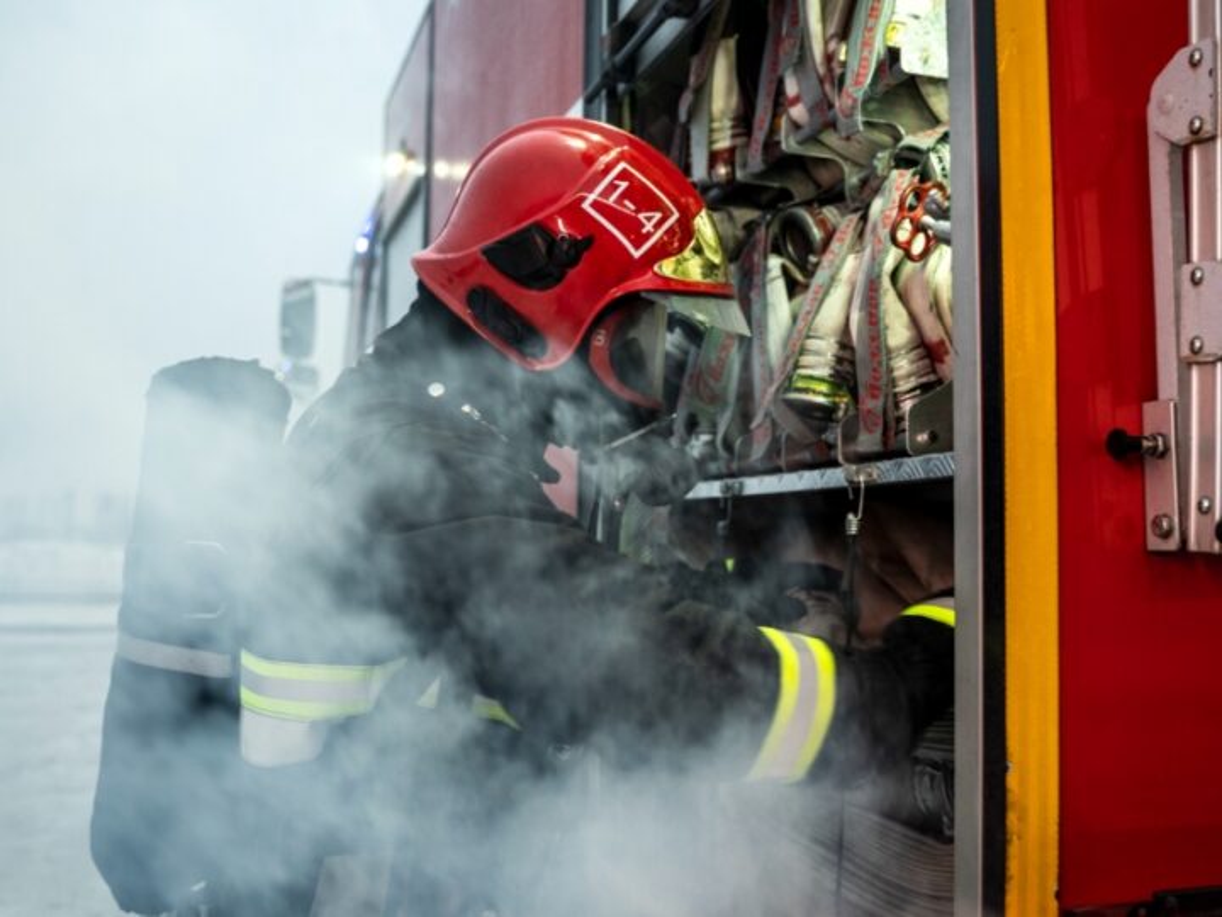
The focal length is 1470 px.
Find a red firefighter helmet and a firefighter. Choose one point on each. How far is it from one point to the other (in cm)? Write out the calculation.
Red firefighter helmet: at (569, 236), depth ≈ 151.6 cm
Firefighter: at (499, 561), depth ≈ 126.9 cm
Offset across the image ≈ 32.1 cm
Depth offset = 151.6 - 126.9 = 24.7 cm
Distance = √(offset across the image² + depth offset²) = √(32.1² + 24.7²) = 40.5 cm
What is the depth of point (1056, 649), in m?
1.120
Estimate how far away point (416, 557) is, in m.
1.283
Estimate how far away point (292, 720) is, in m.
1.335
